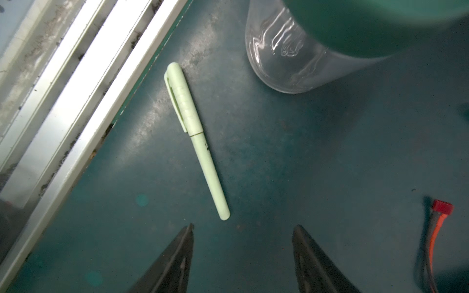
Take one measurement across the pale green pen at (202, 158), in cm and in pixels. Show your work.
True span ~ 14.1 cm
Edge pixels: (169, 64), (224, 220)
Apparent span = sqrt((224 - 169)**2 + (220 - 64)**2) = 165 px
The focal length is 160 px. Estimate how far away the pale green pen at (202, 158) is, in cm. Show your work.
Depth = focal length * true span / apparent span = 160 * 14.1 / 165 = 13.7 cm
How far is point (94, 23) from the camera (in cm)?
13.9
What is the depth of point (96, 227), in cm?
15.5
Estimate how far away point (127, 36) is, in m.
0.140
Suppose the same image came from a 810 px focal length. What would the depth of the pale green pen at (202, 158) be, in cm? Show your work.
Depth = focal length * true span / apparent span = 810 * 14.1 / 165 = 69.2 cm
